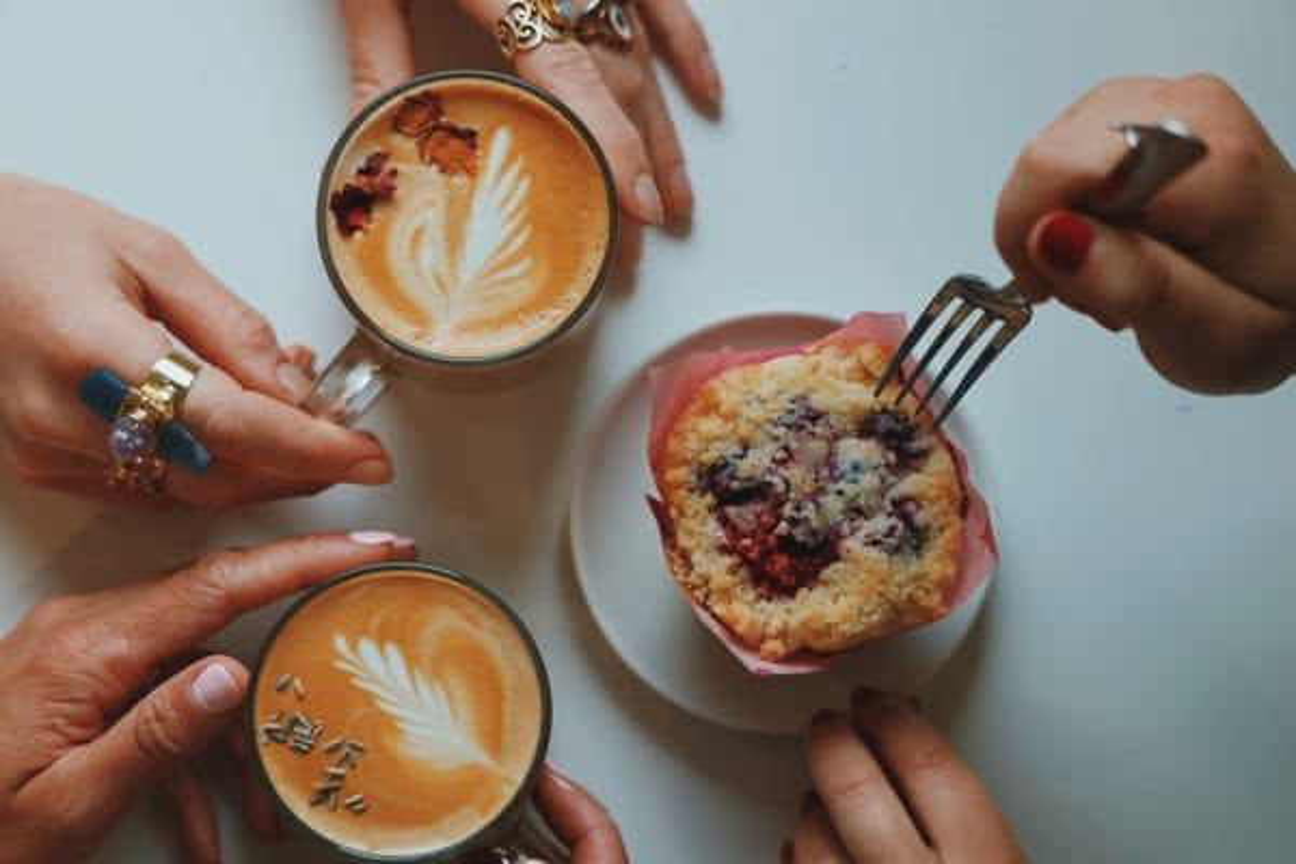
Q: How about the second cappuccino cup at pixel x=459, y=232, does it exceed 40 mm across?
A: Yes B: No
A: A
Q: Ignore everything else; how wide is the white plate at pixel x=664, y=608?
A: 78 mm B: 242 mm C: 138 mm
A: C
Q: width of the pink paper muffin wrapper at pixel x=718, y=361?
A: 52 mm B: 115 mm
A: B
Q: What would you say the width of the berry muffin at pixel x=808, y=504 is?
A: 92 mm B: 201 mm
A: A
